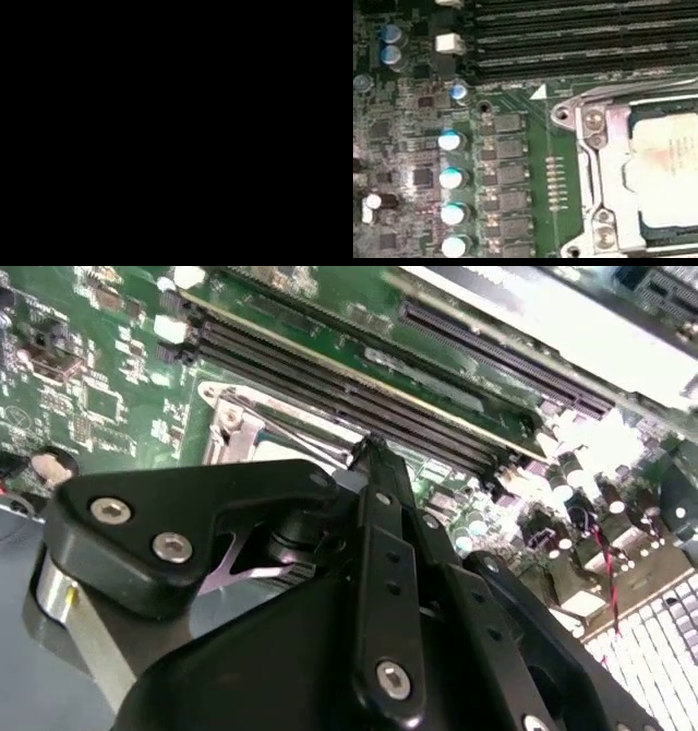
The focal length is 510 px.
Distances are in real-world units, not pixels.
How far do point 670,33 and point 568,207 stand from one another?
0.275ft

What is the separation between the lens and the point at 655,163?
0.196 m

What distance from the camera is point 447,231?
212 mm

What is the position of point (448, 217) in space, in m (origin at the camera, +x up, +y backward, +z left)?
(-0.034, -0.205, 0.028)

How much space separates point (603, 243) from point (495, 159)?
0.055 metres

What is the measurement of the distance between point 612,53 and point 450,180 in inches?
3.28

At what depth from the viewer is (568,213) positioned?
0.206 metres

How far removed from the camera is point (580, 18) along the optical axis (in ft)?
0.708

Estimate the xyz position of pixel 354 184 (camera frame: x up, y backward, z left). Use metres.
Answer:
(-0.022, -0.222, 0.068)

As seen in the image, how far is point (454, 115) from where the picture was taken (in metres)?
0.220

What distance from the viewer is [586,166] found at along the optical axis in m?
0.205

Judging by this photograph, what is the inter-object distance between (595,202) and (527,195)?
0.089 ft

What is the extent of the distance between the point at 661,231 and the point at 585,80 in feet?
0.228

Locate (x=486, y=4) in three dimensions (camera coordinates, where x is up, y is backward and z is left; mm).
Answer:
(53, -222, 16)

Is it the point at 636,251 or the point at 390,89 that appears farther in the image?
the point at 390,89

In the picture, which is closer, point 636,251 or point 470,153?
point 636,251

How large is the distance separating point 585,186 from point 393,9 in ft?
0.372

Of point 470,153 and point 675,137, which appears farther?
point 470,153

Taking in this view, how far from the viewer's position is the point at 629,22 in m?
0.212

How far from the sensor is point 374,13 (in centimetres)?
23.4

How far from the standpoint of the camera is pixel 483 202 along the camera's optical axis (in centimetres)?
21.2
